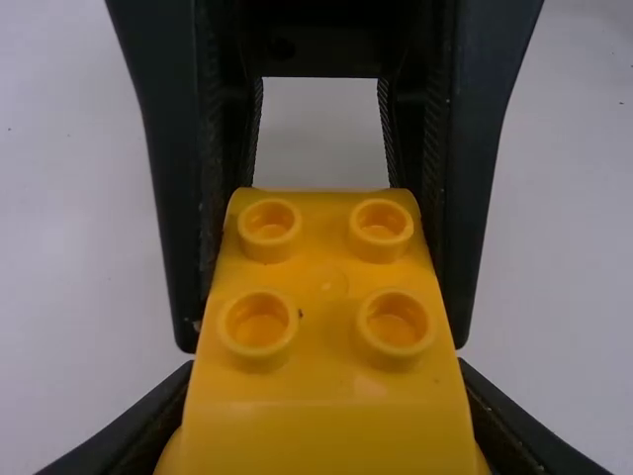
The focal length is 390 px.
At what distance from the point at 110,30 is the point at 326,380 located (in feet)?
0.78

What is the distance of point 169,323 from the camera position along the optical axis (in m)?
0.11

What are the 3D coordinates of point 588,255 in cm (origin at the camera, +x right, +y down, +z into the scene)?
(9.1, 0.5, 13.2)

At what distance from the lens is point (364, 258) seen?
6.3 cm

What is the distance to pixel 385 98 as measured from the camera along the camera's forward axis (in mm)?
107

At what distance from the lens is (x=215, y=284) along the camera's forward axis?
6.4 centimetres

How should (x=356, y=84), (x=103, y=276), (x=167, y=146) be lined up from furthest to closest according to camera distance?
(x=356, y=84)
(x=103, y=276)
(x=167, y=146)

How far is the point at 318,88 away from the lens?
183mm

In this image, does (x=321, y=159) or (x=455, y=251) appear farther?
(x=321, y=159)

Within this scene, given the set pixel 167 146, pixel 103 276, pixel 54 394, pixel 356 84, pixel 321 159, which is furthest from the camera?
pixel 356 84

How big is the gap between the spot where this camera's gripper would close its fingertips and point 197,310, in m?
0.04

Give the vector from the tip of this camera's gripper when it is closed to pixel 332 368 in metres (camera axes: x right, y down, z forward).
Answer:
(0.001, -0.017, -0.043)

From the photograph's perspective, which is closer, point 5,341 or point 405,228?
point 405,228

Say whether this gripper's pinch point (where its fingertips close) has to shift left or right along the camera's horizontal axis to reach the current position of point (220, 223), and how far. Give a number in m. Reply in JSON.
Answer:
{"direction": "left", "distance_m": 0.019}

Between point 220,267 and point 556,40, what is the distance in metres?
0.25

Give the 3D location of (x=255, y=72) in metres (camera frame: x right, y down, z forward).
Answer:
(-0.018, -0.044, 0.100)

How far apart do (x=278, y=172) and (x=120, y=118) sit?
0.08 m

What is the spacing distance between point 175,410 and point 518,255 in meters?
0.11

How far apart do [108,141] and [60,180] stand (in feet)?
0.08

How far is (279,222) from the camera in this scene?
0.07m

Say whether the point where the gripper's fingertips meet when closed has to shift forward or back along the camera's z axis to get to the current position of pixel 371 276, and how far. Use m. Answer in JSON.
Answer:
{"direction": "back", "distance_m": 0.033}

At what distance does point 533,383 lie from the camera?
0.10 meters

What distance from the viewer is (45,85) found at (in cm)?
17.6

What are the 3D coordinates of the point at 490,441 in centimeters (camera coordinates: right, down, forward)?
(2.7, 3.3, 6.4)

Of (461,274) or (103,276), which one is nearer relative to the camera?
(461,274)

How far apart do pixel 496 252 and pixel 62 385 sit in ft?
0.44

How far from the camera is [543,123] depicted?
175 mm
